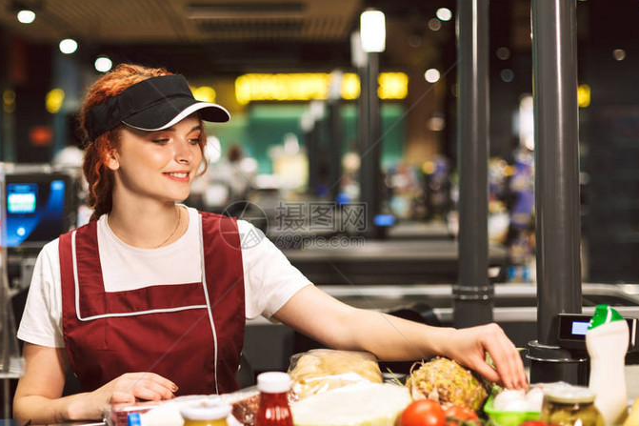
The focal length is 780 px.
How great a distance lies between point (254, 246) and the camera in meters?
2.17

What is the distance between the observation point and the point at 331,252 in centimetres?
592

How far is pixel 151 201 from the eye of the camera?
2.04 meters

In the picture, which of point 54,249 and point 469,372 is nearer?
point 469,372

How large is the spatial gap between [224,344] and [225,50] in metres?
14.0

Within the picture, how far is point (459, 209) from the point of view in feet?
11.2

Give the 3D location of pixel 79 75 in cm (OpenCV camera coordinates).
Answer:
(-545, -311, 1768)

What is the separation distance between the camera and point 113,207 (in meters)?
2.10

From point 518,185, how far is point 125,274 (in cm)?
714

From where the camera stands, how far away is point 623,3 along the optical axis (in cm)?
786

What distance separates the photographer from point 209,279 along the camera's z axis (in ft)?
6.79

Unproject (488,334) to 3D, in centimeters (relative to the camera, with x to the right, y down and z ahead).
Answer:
(34, 25, 160)

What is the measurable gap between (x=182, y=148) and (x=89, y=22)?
38.9 feet

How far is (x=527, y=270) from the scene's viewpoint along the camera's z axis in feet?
26.5

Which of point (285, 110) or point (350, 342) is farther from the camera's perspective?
point (285, 110)

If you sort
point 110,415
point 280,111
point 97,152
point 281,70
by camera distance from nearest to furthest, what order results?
point 110,415, point 97,152, point 281,70, point 280,111

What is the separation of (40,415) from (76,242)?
18.4 inches

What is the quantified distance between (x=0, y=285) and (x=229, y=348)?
0.94m

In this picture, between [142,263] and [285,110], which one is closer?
[142,263]

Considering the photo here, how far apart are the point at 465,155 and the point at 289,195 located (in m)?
13.1

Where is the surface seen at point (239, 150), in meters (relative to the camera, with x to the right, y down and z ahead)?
(-1.29, -1.02, 12.66)

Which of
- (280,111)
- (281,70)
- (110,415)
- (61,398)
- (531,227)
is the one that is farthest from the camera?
(280,111)

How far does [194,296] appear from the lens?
2.02 metres
